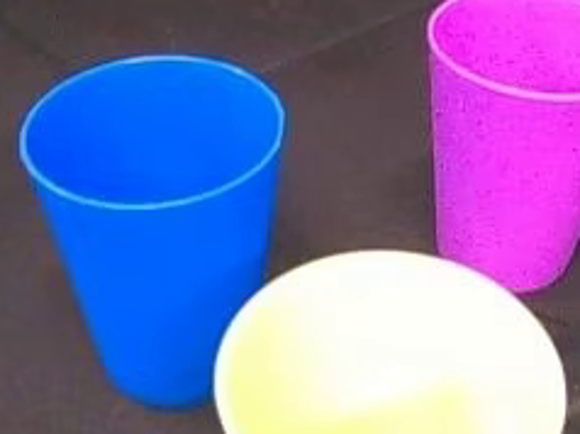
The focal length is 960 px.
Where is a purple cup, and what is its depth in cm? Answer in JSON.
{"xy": [542, 67], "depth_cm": 31.2}
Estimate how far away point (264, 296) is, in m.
0.188
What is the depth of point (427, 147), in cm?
36.9
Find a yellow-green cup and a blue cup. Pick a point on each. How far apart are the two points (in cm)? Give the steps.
Yellow-green cup: at (391, 391), depth ≈ 21.0 cm
Blue cup: at (152, 152), depth ≈ 27.1 cm
Offset across the image ≈ 8.4 cm
Depth offset = 27.1 - 21.0 = 6.1 cm
Straight-line distance = sqrt(offset across the image^2 + depth offset^2) = sqrt(8.4^2 + 6.1^2) = 10.4 cm
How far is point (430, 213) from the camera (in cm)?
33.9
